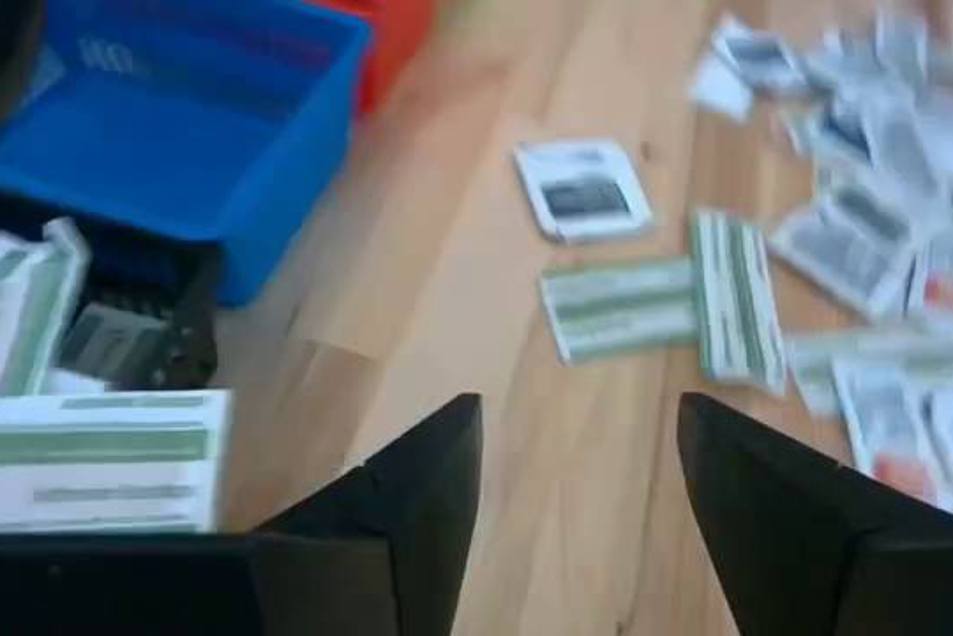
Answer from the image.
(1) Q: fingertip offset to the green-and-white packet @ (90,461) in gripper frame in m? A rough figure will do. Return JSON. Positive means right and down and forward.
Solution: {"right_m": -0.10, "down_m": 0.01, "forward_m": 0.01}
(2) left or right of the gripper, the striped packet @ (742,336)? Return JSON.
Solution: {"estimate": "right"}
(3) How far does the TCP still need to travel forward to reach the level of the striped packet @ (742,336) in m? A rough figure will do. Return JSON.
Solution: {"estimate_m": 0.12}
